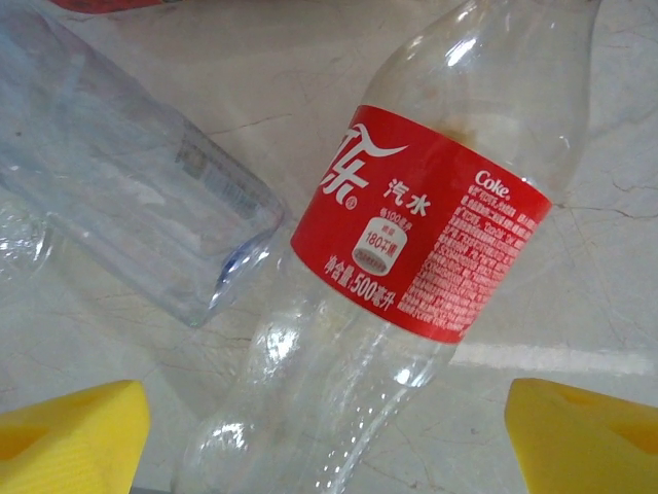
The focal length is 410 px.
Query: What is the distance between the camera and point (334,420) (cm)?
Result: Roughly 17.2cm from the viewpoint.
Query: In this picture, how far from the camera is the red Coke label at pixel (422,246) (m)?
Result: About 0.098m from the camera.
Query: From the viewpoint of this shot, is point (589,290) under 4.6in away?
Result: No
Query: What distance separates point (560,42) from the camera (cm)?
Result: That's 13.7cm.
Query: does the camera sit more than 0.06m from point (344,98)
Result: Yes
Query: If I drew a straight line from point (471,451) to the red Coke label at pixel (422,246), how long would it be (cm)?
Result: Close to 11.6cm.
